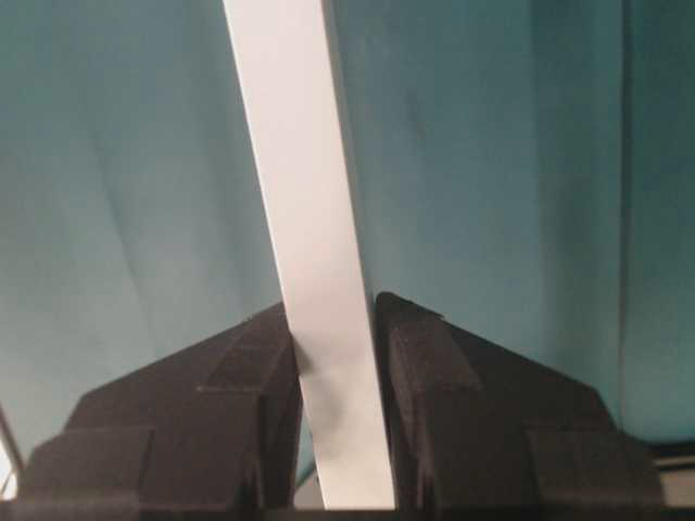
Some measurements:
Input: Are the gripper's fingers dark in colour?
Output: Yes, the gripper's fingers are dark.
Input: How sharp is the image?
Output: Somewhat soft and blurry.
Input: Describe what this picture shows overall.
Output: A long, narrow white strip runs from the top of the view down between two dark gripper fingers at the bottom. Behind it is a blue-green surface with faint vertical lines and shadows. A few partly visible items show at the bottom corners.
Input: distance between the point at (x=293, y=164) and point (x=375, y=190)? Round it.
Output: 34 cm
Input: What is the depth value of point (x=71, y=230)? Round it.
Output: 47 cm
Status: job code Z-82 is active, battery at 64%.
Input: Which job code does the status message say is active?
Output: The active job code is Z-82.
Input: Point (x=450, y=85) vs the point at (x=293, y=164): how much deeper into the scene is the first? Round it.
Output: 31 cm
